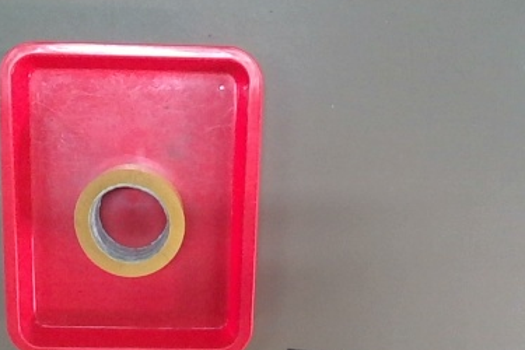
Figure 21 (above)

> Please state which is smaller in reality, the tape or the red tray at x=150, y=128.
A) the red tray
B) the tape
B)
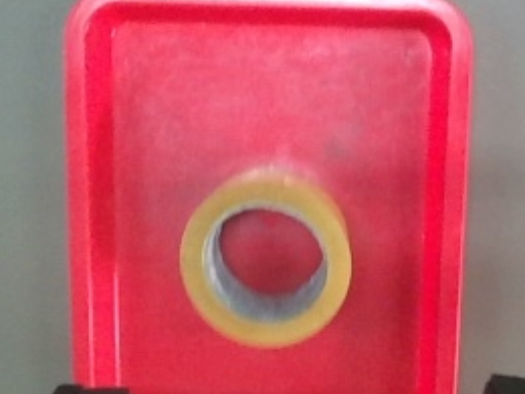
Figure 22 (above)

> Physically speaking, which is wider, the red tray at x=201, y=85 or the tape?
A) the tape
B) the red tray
B)
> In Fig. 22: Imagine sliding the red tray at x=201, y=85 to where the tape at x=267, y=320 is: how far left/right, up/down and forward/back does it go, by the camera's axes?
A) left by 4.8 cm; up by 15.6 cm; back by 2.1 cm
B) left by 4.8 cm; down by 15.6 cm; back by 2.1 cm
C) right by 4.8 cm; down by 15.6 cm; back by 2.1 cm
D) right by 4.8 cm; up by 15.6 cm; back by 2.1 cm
C)
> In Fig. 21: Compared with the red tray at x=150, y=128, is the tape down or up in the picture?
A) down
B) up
A)
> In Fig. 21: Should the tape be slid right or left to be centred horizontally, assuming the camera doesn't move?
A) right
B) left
A)
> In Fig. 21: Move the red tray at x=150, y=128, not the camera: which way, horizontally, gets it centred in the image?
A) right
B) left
A)
